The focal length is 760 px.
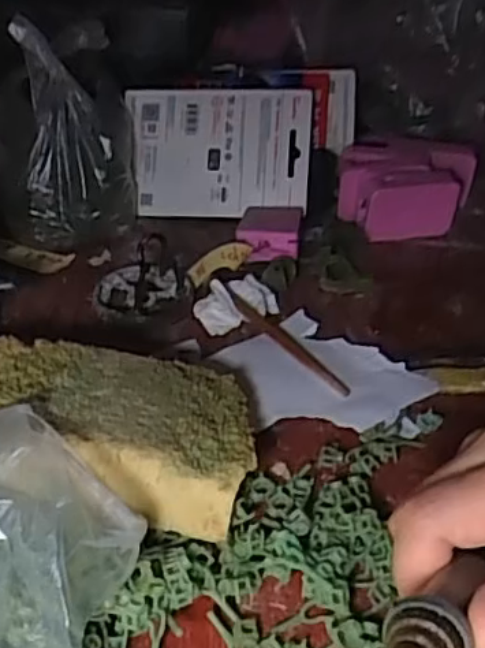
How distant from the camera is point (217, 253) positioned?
1.813 ft

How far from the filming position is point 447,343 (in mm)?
527

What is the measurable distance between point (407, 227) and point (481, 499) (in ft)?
1.398

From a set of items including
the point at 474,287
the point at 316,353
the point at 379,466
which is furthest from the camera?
the point at 474,287

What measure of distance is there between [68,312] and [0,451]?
0.237 metres

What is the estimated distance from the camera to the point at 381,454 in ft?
1.391

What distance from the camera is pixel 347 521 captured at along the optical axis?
1.207 ft

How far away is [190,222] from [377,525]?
35.4cm

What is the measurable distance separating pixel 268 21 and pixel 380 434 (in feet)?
1.664

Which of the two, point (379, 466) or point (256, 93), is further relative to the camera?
point (256, 93)

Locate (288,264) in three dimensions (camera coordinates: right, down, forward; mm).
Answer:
(33, -43, 570)

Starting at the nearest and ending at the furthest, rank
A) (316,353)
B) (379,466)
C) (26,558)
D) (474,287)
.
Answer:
(26,558) → (379,466) → (316,353) → (474,287)

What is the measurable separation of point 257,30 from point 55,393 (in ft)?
1.813

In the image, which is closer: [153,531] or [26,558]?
[26,558]

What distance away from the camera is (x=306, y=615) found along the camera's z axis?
339mm

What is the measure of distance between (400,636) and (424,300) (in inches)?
15.86

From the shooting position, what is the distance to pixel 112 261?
1.944 ft

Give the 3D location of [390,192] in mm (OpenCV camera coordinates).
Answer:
(116, -103, 627)

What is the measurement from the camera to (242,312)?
527mm

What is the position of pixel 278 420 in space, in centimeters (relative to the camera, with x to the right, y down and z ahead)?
(2.0, 5.5, 43.8)

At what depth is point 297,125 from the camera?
0.661m

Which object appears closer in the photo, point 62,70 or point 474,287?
point 62,70

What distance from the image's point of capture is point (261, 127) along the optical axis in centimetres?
65.4
